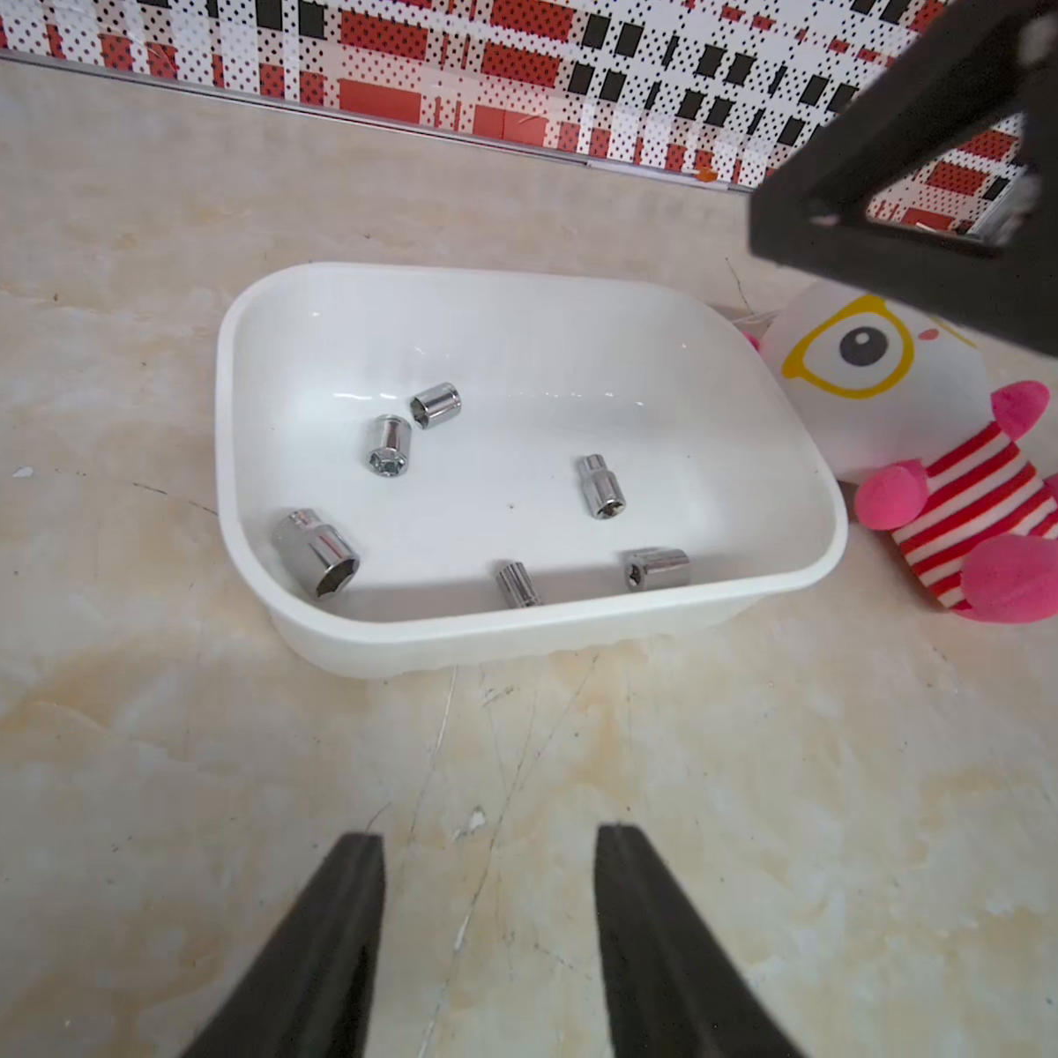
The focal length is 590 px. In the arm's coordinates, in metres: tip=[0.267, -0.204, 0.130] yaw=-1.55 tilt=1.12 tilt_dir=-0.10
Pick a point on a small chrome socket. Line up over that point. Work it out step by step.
Small chrome socket: at (316, 553)
Going straight down, the gripper lands at: (392, 924)
Error right in the picture ≈ -0.043 m
Error up in the picture ≈ 0.111 m
Picture right, in the arm's axes = (cos(yaw), sin(yaw)) = (cos(-1.55), sin(-1.55)) = (0.021, -1.000)
Picture up, in the arm's axes = (-sin(yaw), cos(yaw)) = (1.000, 0.021)
Move = error right * picture right + error up * picture up = -0.043 * (0.021, -1.000) + 0.111 * (1.000, 0.021) = (0.110, 0.045) m
Goal = tip + move = (0.267, -0.204) + (0.110, 0.045) = (0.377, -0.159) m
Length of the move = sqrt(0.110^2 + 0.045^2) = 0.119 m
Lined up already (within 0.02 m)? 0.119 >= 0.02, so no
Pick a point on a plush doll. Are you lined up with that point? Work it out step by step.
Plush doll: at (880, 372)
Going straight down, the gripper lands at: (392, 924)
Error right in the picture ≈ 0.216 m
Error up in the picture ≈ 0.219 m
Picture right, in the arm's axes = (cos(yaw), sin(yaw)) = (cos(-1.55), sin(-1.55)) = (0.021, -1.000)
Picture up, in the arm's axes = (-sin(yaw), cos(yaw)) = (1.000, 0.021)
Move = error right * picture right + error up * picture up = 0.216 * (0.021, -1.000) + 0.219 * (1.000, 0.021) = (0.224, -0.211) m
Goal = tip + move = (0.267, -0.204) + (0.224, -0.211) = (0.491, -0.415) m
Length of the move = sqrt(0.224^2 + (-0.211)^2) = 0.308 m
Lined up (within 0.02 m)? 0.308 >= 0.02, so no
